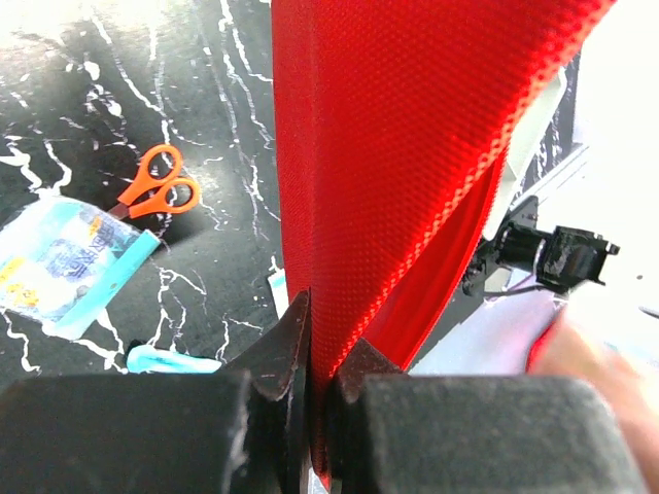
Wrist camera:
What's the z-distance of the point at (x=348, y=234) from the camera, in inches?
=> 2.9 in.
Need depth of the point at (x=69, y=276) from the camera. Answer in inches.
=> 8.9 in.
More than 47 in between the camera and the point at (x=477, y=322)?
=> No.
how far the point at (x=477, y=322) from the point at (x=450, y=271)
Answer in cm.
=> 54.1 cm.
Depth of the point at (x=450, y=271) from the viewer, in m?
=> 0.139 m.
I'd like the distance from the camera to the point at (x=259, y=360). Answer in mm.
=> 83 mm.
